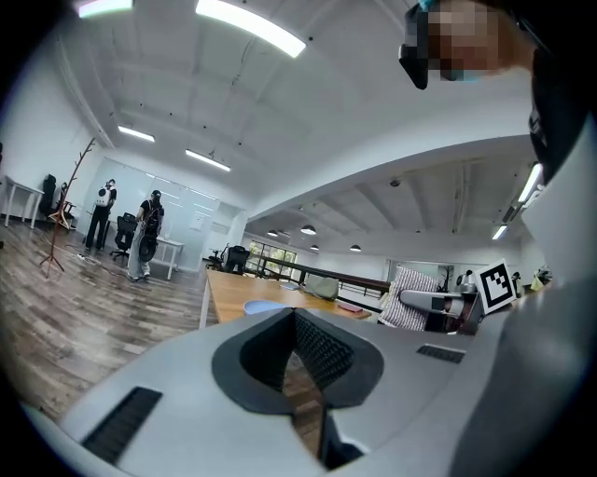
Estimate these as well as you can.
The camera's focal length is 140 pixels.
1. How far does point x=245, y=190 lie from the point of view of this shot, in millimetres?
About 4473 millimetres
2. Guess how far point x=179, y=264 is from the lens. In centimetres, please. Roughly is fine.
About 327 centimetres
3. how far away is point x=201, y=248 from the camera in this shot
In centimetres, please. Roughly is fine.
About 370 centimetres
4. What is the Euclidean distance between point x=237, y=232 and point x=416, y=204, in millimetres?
About 5955 millimetres
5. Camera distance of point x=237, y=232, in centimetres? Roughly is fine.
About 455 centimetres
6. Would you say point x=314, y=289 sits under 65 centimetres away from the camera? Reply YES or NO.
NO
